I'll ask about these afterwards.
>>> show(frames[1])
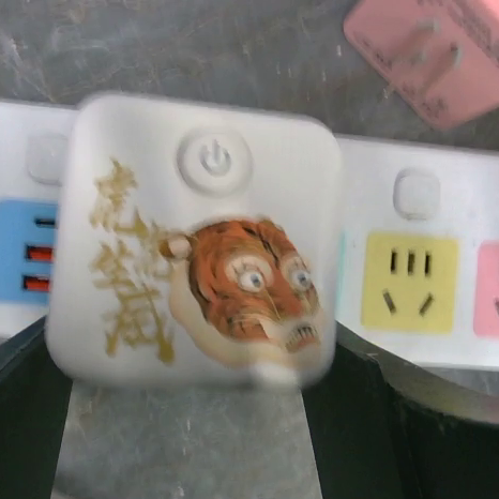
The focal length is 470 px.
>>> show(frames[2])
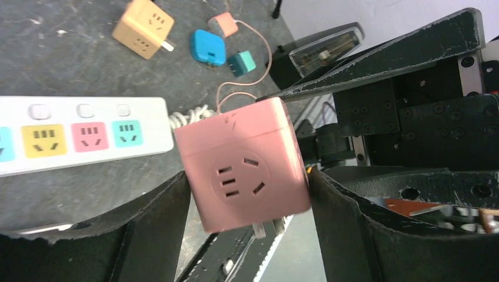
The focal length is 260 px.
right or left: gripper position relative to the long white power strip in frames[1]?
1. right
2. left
2. left

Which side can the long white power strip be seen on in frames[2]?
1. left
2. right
1. left

